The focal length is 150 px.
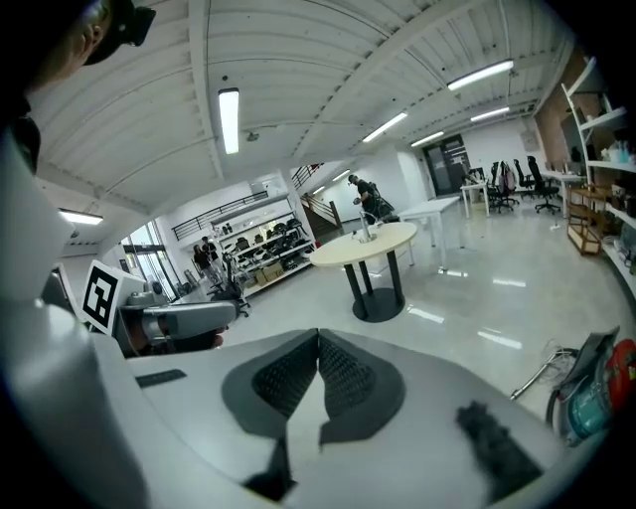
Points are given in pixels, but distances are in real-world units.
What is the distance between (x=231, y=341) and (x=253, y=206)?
2.663m

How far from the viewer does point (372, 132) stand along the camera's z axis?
2.707 metres

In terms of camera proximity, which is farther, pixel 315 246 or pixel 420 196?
pixel 420 196

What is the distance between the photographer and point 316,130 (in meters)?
2.473

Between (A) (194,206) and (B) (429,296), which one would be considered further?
(A) (194,206)

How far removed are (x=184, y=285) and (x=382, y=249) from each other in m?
8.754

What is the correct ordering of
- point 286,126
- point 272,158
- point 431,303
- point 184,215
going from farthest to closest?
1. point 184,215
2. point 272,158
3. point 286,126
4. point 431,303

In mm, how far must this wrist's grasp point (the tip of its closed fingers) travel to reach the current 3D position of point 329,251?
1264

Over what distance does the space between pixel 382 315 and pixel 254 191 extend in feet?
31.811

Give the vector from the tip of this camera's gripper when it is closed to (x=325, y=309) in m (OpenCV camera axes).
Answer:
(0.063, 0.633, 1.732)

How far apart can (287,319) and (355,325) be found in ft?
3.137

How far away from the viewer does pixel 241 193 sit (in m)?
7.876

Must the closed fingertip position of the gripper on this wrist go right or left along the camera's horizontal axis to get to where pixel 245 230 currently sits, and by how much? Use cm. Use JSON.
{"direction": "left", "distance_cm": 162.8}

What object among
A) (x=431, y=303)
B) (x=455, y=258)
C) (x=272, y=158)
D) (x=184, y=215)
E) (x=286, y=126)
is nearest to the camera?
(x=431, y=303)

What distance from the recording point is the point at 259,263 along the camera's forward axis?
302.0 centimetres

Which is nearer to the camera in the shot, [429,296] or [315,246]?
[429,296]

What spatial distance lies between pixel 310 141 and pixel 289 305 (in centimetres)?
332.0

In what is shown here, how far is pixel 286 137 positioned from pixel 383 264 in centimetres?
316.5

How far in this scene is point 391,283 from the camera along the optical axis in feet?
5.884

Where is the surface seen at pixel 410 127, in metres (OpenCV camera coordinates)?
(2.830, -4.037, 3.427)

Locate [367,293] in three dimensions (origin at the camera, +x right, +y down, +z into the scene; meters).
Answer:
(0.571, 0.471, 1.779)

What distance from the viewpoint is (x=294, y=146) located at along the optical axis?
3129 mm

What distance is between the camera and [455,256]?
5.538 feet

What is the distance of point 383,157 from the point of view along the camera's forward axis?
15.383 ft

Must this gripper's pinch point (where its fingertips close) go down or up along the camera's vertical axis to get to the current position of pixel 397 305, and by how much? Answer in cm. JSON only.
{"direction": "down", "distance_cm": 45.4}

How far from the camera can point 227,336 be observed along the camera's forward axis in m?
1.923

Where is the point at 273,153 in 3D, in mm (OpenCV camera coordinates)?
(-1128, -2440, 3081)
